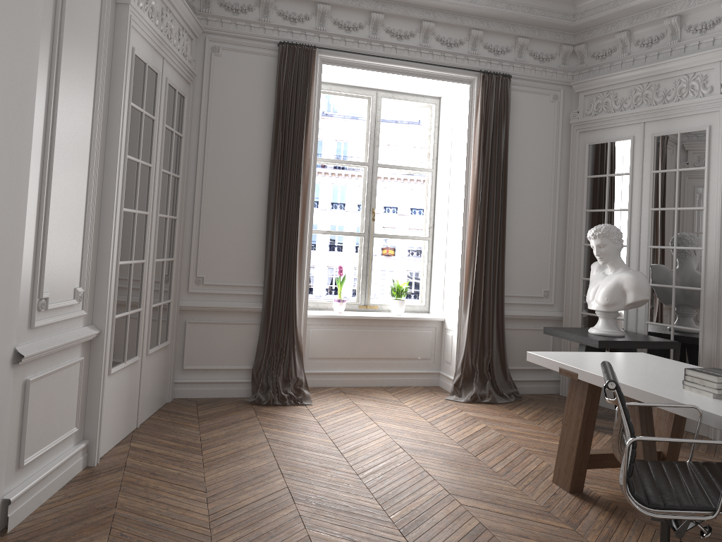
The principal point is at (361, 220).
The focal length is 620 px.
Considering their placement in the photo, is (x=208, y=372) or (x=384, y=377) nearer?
(x=208, y=372)

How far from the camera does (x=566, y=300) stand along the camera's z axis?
20.4 feet

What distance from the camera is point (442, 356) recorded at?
6.30 meters

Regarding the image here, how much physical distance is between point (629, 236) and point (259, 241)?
335 cm

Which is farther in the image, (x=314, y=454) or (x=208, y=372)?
(x=208, y=372)

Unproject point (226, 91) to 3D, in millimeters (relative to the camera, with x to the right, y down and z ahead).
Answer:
(-1175, -1127, 5453)

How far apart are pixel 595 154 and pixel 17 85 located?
5109 mm

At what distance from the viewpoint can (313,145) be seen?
5611 mm

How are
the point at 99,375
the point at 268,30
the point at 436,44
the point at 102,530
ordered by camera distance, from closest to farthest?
the point at 102,530 → the point at 99,375 → the point at 268,30 → the point at 436,44

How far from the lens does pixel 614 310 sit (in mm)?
5022

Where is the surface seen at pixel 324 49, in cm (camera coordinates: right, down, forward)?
(-33, -154, 560)

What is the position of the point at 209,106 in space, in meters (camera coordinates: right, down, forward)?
(-1.31, -0.99, 5.40)

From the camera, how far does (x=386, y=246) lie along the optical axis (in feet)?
31.1

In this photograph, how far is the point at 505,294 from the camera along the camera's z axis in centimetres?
616

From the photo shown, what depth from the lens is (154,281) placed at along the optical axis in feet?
14.8

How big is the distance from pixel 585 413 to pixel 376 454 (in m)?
1.38

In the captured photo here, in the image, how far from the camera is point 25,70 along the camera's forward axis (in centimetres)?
266

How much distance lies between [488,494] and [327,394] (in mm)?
2389

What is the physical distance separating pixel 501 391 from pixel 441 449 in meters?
1.76

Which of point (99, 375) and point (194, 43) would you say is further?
point (194, 43)

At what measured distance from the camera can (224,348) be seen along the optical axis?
212 inches

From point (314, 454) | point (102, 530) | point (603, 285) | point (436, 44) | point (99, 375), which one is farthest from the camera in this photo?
point (436, 44)

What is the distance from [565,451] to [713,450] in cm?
174
